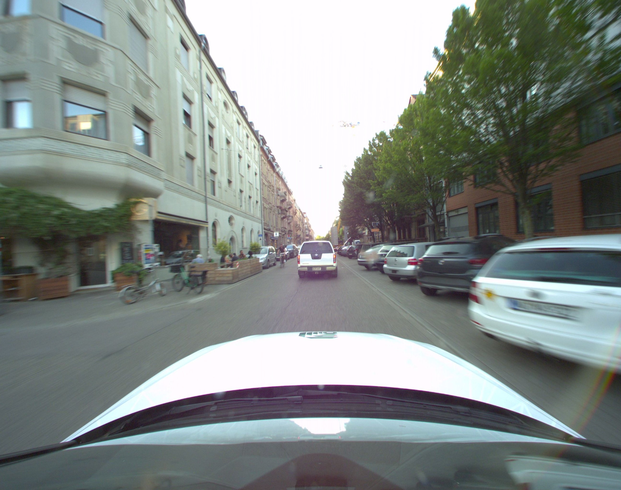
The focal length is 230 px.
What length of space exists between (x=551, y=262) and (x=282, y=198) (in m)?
45.9

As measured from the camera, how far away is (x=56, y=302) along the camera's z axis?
721 centimetres

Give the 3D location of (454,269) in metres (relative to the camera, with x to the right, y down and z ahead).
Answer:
(3.23, 0.59, 5.36)

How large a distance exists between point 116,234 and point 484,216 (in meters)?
22.2

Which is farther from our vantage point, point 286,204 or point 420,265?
point 286,204

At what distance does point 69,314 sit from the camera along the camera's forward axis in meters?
5.84

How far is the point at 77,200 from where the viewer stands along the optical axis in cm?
829

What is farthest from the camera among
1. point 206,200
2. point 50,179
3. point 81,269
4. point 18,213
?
point 206,200

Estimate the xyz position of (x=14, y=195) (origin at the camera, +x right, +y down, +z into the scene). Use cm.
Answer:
(-923, -145, 713)

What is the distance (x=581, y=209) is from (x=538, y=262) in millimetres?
12891

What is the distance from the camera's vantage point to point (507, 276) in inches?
110

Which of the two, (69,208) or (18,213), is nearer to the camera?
(18,213)

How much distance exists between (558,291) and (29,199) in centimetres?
1253

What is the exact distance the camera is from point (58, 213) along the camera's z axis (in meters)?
7.34

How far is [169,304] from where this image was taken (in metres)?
6.39

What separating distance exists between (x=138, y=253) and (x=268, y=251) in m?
8.56

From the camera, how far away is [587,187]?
10541 millimetres

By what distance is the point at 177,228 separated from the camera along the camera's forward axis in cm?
1939

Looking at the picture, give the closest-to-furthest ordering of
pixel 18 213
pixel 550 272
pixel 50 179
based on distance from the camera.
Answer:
pixel 550 272
pixel 18 213
pixel 50 179

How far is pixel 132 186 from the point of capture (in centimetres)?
913

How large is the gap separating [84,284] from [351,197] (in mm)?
22775

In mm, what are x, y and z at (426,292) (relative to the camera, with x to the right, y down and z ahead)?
(3048, 1307, 6364)

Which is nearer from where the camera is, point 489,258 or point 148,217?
point 489,258
